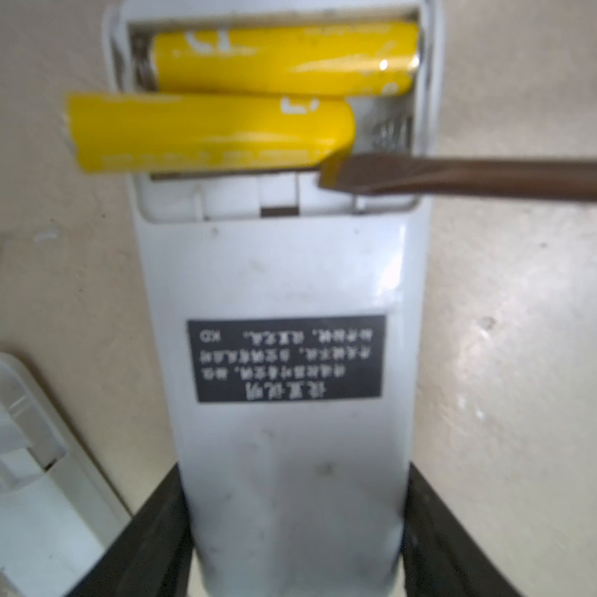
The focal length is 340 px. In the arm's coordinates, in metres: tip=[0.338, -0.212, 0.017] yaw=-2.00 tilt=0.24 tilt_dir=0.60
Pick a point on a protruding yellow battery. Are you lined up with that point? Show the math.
Protruding yellow battery: at (304, 131)
Going straight down, the gripper lands at: (291, 482)
Gap right in the image ≈ 0.006 m
Gap up in the image ≈ 0.084 m
Image right, in the arm's axes = (cos(yaw), sin(yaw)) = (cos(-2.00), sin(-2.00)) = (-0.416, -0.909)
Image up, in the arm's axes = (-sin(yaw), cos(yaw)) = (0.909, -0.416)
Move = gap right × image right + gap up × image up = 0.006 × (-0.416, -0.909) + 0.084 × (0.909, -0.416) = (0.074, -0.040) m
New position = tip + move = (0.338, -0.212) + (0.074, -0.040) = (0.412, -0.252) m
Distance to move = √(0.074² + (-0.040)²) = 0.084 m
Lined up (within 0.02 m)? 0.084 ≥ 0.02, so no
